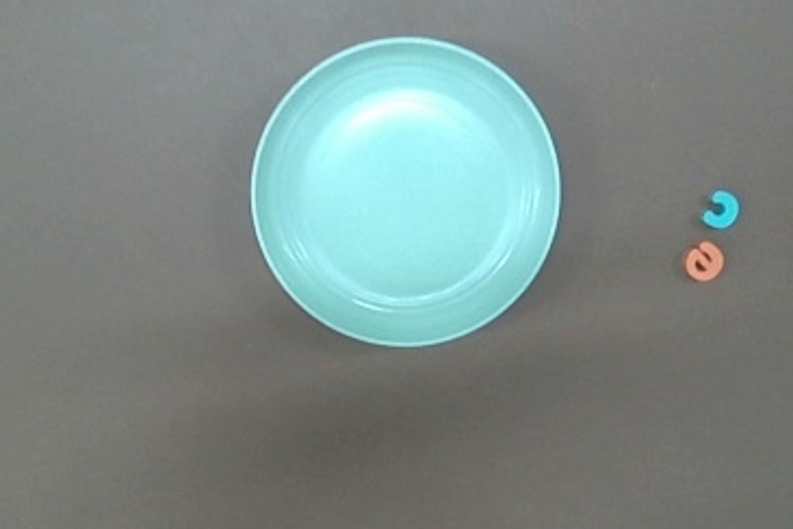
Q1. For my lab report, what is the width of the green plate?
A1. approx. 198 mm

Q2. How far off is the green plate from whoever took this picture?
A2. approx. 556 mm

